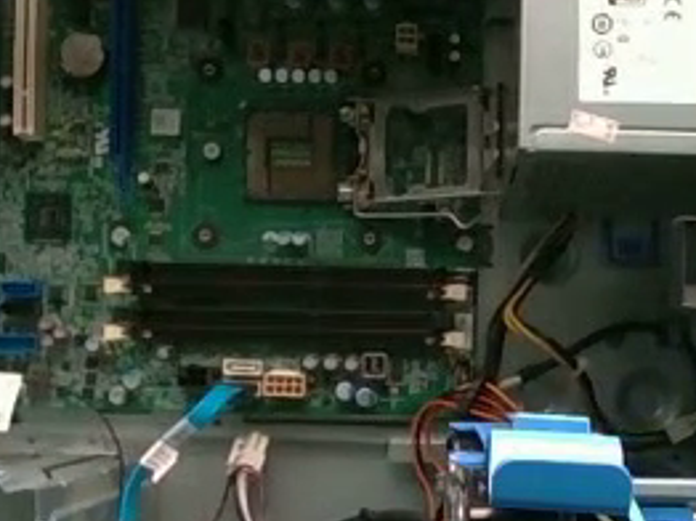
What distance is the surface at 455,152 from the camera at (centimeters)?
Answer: 47 centimeters
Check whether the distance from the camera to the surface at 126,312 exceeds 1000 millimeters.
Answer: no
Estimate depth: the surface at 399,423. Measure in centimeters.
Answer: 48 centimeters
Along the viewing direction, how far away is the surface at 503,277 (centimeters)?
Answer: 48 centimeters
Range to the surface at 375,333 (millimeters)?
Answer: 473 millimeters
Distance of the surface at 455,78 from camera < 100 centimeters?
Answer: yes
